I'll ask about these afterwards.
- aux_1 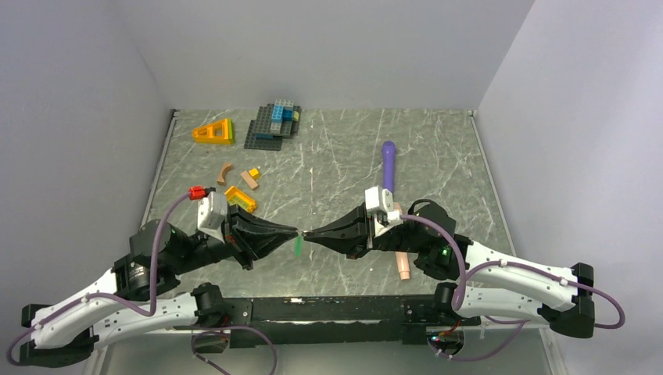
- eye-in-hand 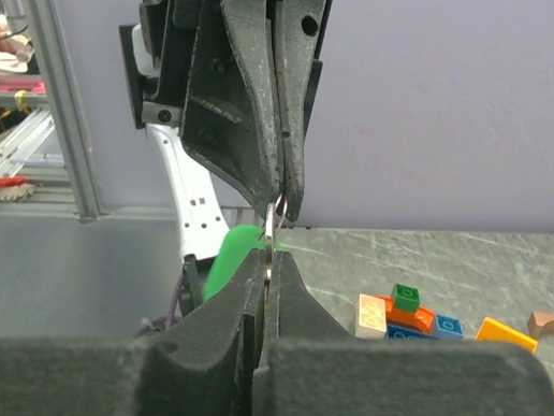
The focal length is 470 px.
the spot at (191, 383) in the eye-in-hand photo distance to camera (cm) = 4.4
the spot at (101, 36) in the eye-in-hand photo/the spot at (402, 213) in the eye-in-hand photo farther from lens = spot at (402, 213) in the eye-in-hand photo
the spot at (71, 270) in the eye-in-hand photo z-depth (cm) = 68.5
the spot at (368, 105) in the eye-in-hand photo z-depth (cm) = 70.3
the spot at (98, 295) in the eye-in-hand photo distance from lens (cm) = 64.5
